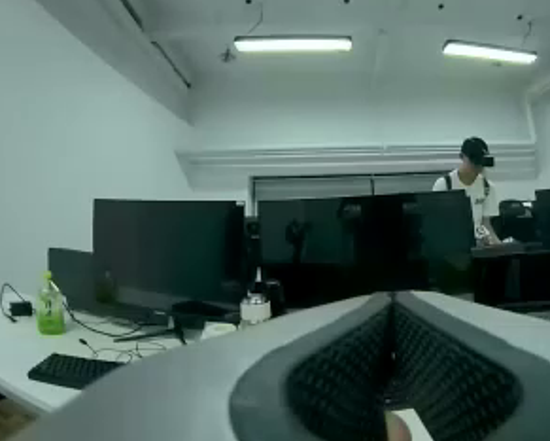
i need the depth for pixel <354, 33> -> I'd say 292 centimetres.
Give me the depth of pixel <299, 123>. -> Maybe 398 centimetres.
How far away does pixel <448, 246> sit from the point where this was shot? -> It's roughly 73 centimetres from the lens.
From this vantage point, how far off is pixel <541, 108>? -> About 284 centimetres.
Pixel <484, 216> closer than pixel <167, 267>? Write 1 for yes and 0 for no. -> 0
From this vantage point, how far off is pixel <271, 248>? -> 85 centimetres.
So how far is pixel <354, 33> from pixel <167, 267>? -> ~331 centimetres
